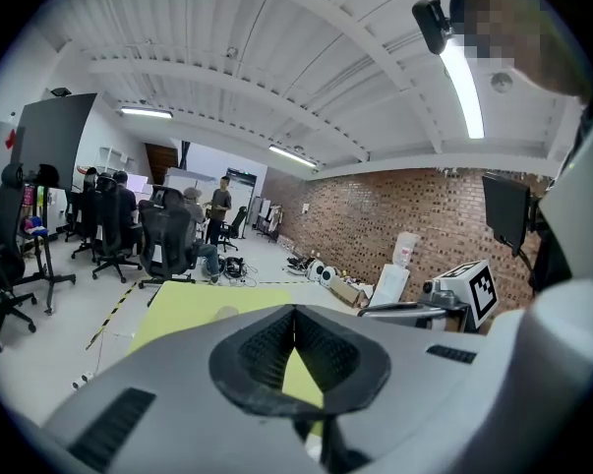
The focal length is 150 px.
Tell me the distance between the spot at pixel (300, 138) and the spot at pixel (240, 233). (Unit: cm) Roughly is fine. Don't use digits.
Three hundred forty centimetres.

Please tell me the depth of the spot at pixel (365, 162) as seen from the camera. (Unit: cm) Roughly is fine. Don't use digits.
Two hundred eighty-four centimetres.

How far from the camera would you say the spot at pixel (412, 223) is? (Unit: cm) Roughly is fine. Don't use digits.
One hundred ninety-six centimetres.

